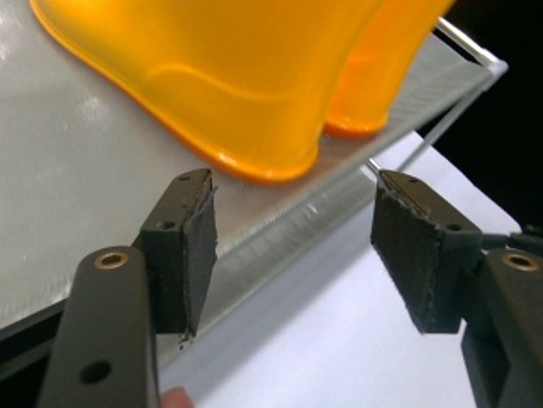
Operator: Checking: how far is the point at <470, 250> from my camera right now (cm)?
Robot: 7.7
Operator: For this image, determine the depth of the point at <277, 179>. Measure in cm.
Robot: 17.7
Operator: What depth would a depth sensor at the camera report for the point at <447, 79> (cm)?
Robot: 29.8
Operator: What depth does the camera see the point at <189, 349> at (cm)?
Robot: 30.5
